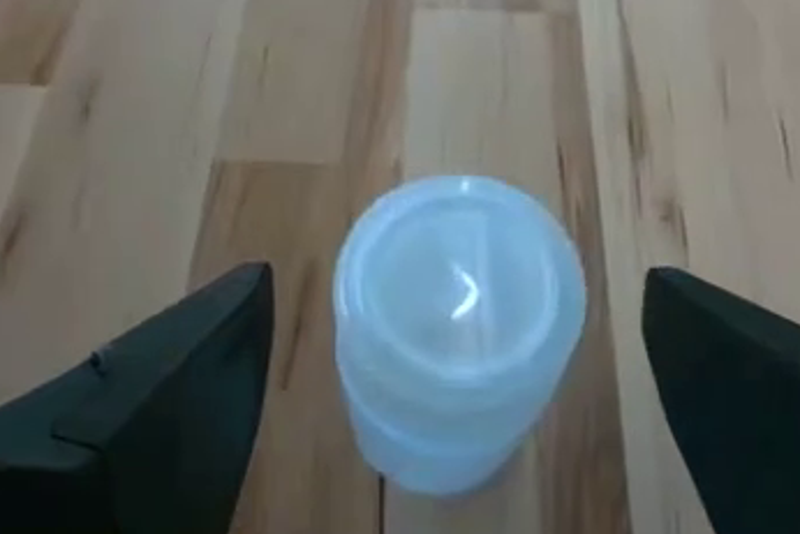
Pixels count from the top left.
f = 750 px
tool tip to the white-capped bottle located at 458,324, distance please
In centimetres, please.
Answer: The white-capped bottle located at 458,324 is 2.0 centimetres away.
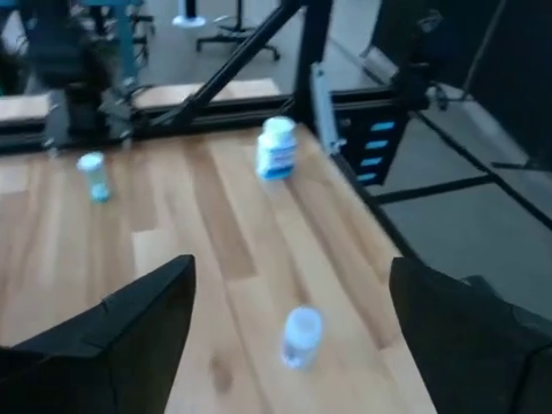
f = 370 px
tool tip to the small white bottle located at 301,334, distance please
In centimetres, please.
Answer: The small white bottle located at 301,334 is 22.7 centimetres away.
